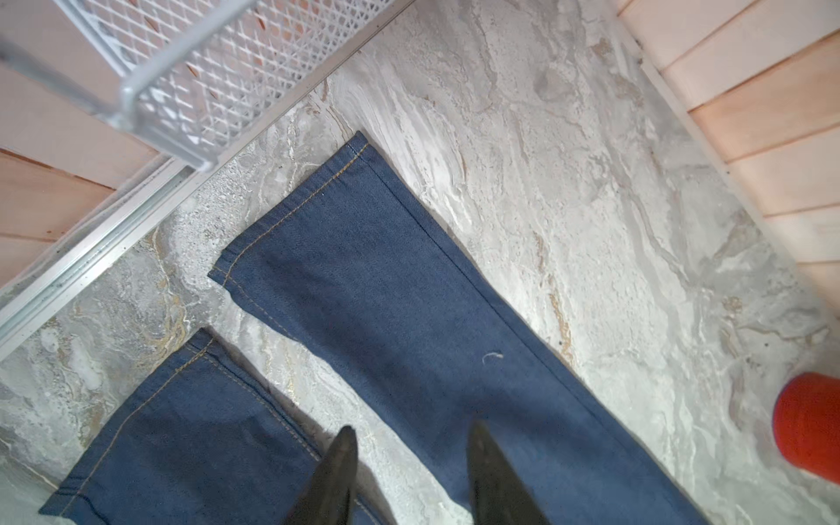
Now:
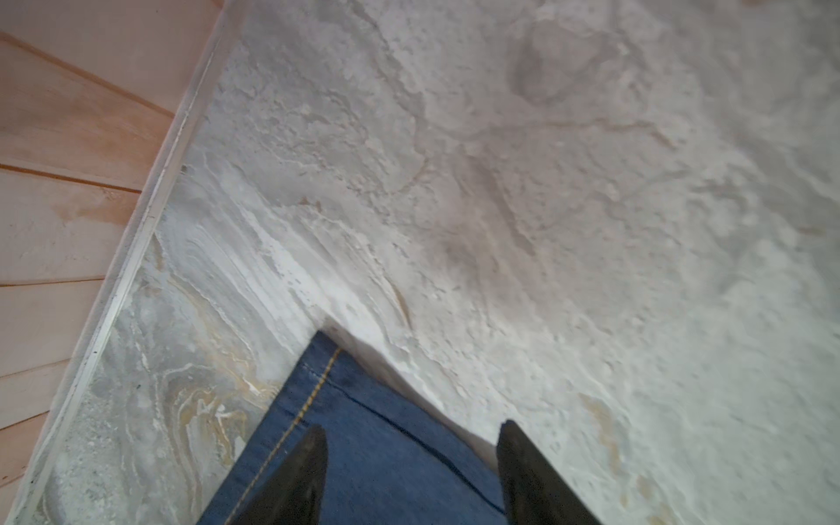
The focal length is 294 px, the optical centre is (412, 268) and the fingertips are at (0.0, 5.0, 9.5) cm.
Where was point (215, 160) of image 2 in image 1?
[381, 56]
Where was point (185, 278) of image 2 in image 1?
[339, 112]
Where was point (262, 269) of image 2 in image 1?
[392, 124]
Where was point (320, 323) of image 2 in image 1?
[417, 163]
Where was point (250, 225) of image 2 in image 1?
[391, 98]
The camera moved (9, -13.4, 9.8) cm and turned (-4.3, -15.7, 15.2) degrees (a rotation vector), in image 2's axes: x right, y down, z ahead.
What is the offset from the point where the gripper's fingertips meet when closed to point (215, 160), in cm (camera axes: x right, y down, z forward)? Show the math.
Match in image 1: (381, 56)
Lens distortion: small
Corrected for the turn = (381, 56) rotated by (4.3, 15.7, -15.2) degrees = (402, 31)
Parallax in x = 402 - 215 = 187 px
Pixels from centre = 402 - 412 = -10 px
Depth = (focal length * move right - pixels from centre * move ahead) / parallax = (294 * 9 - (-10) * 9.8) / 187 = (2646 - (-98)) / 187 = 2744 / 187 = 14.7 cm
Right of the camera ≈ -9.8 cm
Down from the camera ≈ -5.1 cm
From the fingertips = (right, down, depth) - fingertips = (-9.8, -5.1, 14.7) - (0.0, 5.0, 9.5) = (-9.8, -10.1, 5.2) cm
Would the fingertips close on that exact spot? no
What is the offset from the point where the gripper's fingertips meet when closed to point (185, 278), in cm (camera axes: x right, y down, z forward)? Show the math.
Match in image 1: (339, 112)
Lens distortion: small
Corrected for the turn = (339, 112) rotated by (4.3, 15.7, -15.2) degrees = (378, 105)
Parallax in x = 378 - 185 = 193 px
Pixels from centre = 378 - 412 = -34 px
Depth = (focal length * move right - pixels from centre * move ahead) / parallax = (294 * 9 - (-34) * 9.8) / 193 = (2646 - (-333.2)) / 193 = 2979.2 / 193 = 15.4 cm
Right of the camera = (x - centre x) * depth / focal length = (185 - 412) * 15.4 / 294 = -11.9 cm
Down from the camera = (y - centre y) * depth / focal length = (278 - 268) * 15.4 / 294 = 0.5 cm
From the fingertips = (right, down, depth) - fingertips = (-11.9, 0.5, 15.4) - (0.0, 5.0, 9.5) = (-11.9, -4.5, 5.9) cm
Would the fingertips close on that exact spot? no
